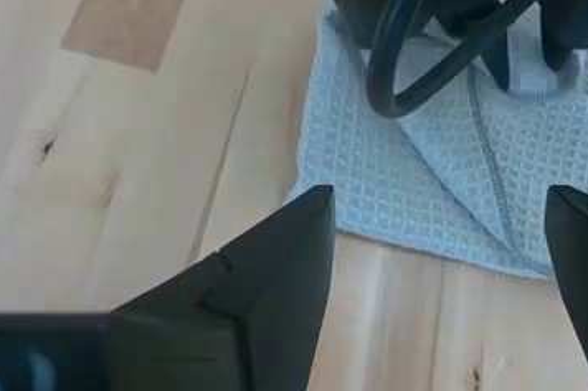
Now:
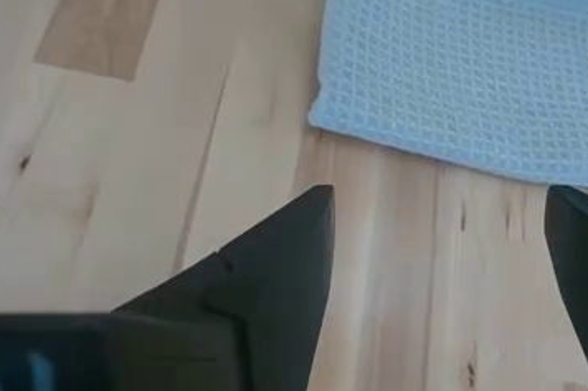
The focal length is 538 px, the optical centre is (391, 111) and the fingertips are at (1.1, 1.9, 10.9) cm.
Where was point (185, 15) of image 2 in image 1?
[210, 10]
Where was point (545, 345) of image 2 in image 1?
[550, 354]
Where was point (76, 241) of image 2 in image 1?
[96, 231]
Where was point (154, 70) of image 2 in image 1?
[177, 62]
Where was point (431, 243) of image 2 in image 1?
[439, 251]
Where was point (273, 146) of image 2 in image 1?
[290, 145]
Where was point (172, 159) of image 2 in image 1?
[191, 154]
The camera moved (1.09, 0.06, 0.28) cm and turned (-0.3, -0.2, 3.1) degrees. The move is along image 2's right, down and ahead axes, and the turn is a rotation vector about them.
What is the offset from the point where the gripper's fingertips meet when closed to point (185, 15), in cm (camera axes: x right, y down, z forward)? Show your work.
Match in image 1: (210, 10)
Lens distortion: small
Without the rotation = (210, 10) rotated by (0.3, 0.2, -3.1) degrees = (207, 17)
Shift in x = 207 - 185 = 22 px
Pixels from centre = 207 - 391 = -184 px
Depth = (focal length · move right - pixels from centre · move ahead) / shift = (538 · 1.09 - (-184) · 0.28) / 22 = (586.42 - (-51.52)) / 22 = 637.94 / 22 = 29.0 cm
Right of the camera = (x - centre x) · depth / focal length = (185 - 391) · 29.0 / 538 = -11.1 cm
Down from the camera = (y - centre y) · depth / focal length = (15 - 111) · 29.0 / 538 = -5.2 cm
From the fingertips = (right, down, depth) - fingertips = (-11.1, -5.2, 29.0) - (1.1, 1.9, 10.9) = (-12.2, -7.1, 18.1) cm
Between the fingers? no
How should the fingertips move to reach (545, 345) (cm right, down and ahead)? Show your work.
Match in image 1: (550, 354)
Lens distortion: small
Without the rotation = (550, 354) rotated by (0.3, 0.2, -3.1) degrees = (564, 342)
Shift in x = 564 - 545 = 19 px
Pixels from centre = 564 - 391 = 173 px
Depth = (focal length · move right - pixels from centre · move ahead) / shift = (538 · 1.09 - 173 · 0.28) / 19 = (586.42 - 48.44) / 19 = 537.98 / 19 = 28.3 cm
Right of the camera = (x - centre x) · depth / focal length = (545 - 391) · 28.3 / 538 = 8.1 cm
Down from the camera = (y - centre y) · depth / focal length = (345 - 111) · 28.3 / 538 = 12.3 cm
From the fingertips = (right, down, depth) - fingertips = (8.1, 12.3, 28.3) - (1.1, 1.9, 10.9) = (7.0, 10.4, 17.4) cm
Between the fingers? no
